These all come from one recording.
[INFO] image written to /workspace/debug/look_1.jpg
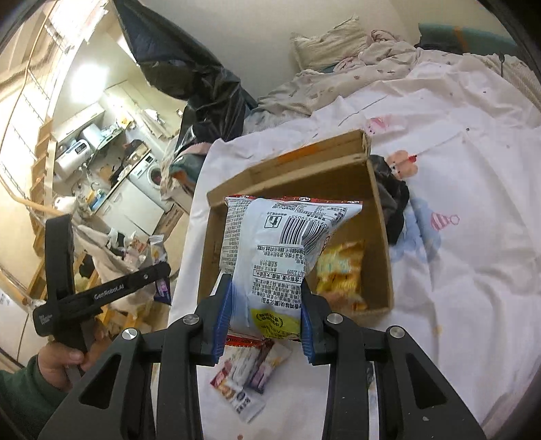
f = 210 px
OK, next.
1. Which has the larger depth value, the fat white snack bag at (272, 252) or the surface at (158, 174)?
The surface at (158, 174)
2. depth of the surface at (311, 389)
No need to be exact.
21 cm
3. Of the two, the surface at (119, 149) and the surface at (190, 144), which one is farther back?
The surface at (119, 149)
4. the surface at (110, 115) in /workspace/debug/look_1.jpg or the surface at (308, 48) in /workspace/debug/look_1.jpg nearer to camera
The surface at (308, 48) in /workspace/debug/look_1.jpg
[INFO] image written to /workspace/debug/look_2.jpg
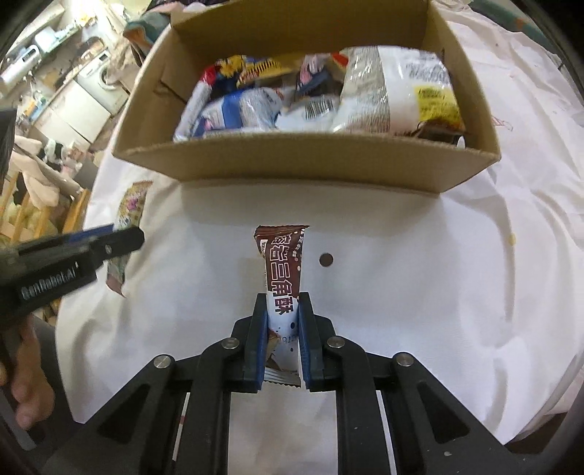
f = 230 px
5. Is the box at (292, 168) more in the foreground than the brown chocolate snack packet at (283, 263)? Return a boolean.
False
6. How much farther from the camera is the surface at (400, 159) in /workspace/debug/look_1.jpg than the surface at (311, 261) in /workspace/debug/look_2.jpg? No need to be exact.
20 cm
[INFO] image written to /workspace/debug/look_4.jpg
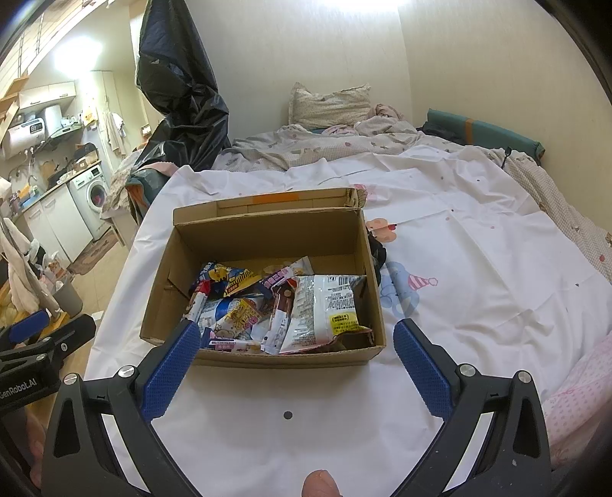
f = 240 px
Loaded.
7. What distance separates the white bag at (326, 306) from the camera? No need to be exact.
24 cm
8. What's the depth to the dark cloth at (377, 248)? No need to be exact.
40 cm
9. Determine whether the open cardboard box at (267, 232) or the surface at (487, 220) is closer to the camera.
The open cardboard box at (267, 232)
